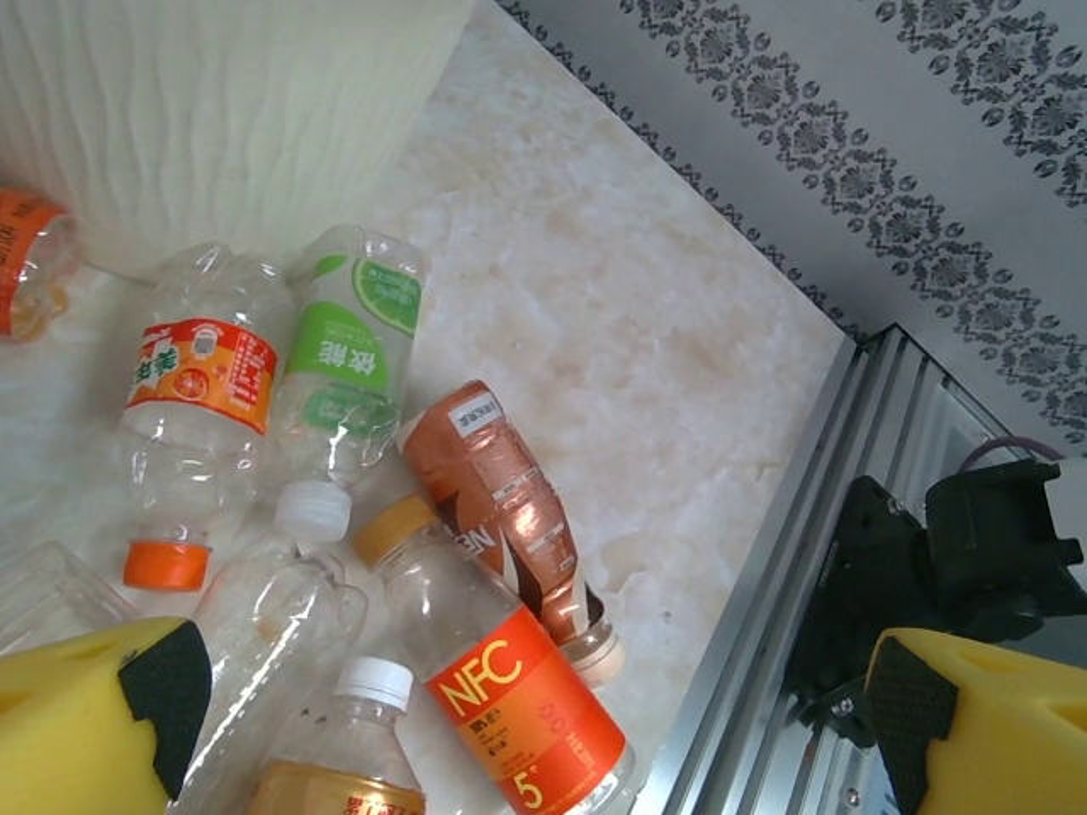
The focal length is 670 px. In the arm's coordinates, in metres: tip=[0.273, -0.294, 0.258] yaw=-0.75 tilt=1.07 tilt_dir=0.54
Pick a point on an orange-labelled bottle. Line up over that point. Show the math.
Orange-labelled bottle: at (510, 696)
Where the gripper would land: (298, 751)
Gap right in the image ≈ 0.080 m
Gap up in the image ≈ 0.024 m
Image right, in the arm's axes = (cos(yaw), sin(yaw)) = (cos(-0.75), sin(-0.75)) = (0.732, -0.682)
Image up, in the arm's axes = (-sin(yaw), cos(yaw)) = (0.682, 0.732)
Move = gap right × image right + gap up × image up = 0.080 × (0.732, -0.682) + 0.024 × (0.682, 0.732) = (0.075, -0.037) m
Target = tip + move = (0.273, -0.294) + (0.075, -0.037) = (0.348, -0.331) m
Distance to move = √(0.075² + (-0.037)²) = 0.084 m
Lined up before the move (within 0.02 m)? 0.084 ≥ 0.02, so no
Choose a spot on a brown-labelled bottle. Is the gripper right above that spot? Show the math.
Brown-labelled bottle: at (501, 493)
Where the gripper would land: (298, 751)
Gap right in the image ≈ 0.072 m
Gap up in the image ≈ 0.113 m
Image right, in the arm's axes = (cos(yaw), sin(yaw)) = (cos(-0.75), sin(-0.75)) = (0.732, -0.682)
Image up, in the arm's axes = (-sin(yaw), cos(yaw)) = (0.682, 0.732)
Move = gap right × image right + gap up × image up = 0.072 × (0.732, -0.682) + 0.113 × (0.682, 0.732) = (0.130, 0.034) m
Target = tip + move = (0.273, -0.294) + (0.130, 0.034) = (0.403, -0.260) m
Distance to move = √(0.130² + 0.034²) = 0.134 m
Lined up (within 0.02 m)? 0.134 ≥ 0.02, so no
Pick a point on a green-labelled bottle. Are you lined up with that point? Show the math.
Green-labelled bottle: at (349, 350)
Where the gripper would land: (298, 751)
Gap right in the image ≈ -0.010 m, ignoring height (the point only appears right of the landing spot because of the viewpoint)
Gap up in the image ≈ 0.169 m
Image right, in the arm's axes = (cos(yaw), sin(yaw)) = (cos(-0.75), sin(-0.75)) = (0.732, -0.682)
Image up, in the arm's axes = (-sin(yaw), cos(yaw)) = (0.682, 0.732)
Move = gap right × image right + gap up × image up = -0.010 × (0.732, -0.682) + 0.169 × (0.682, 0.732) = (0.108, 0.131) m
Target = tip + move = (0.273, -0.294) + (0.108, 0.131) = (0.381, -0.163) m
Distance to move = √(0.108² + 0.131²) = 0.170 m
Lined up (within 0.02 m)? 0.170 ≥ 0.02, so no
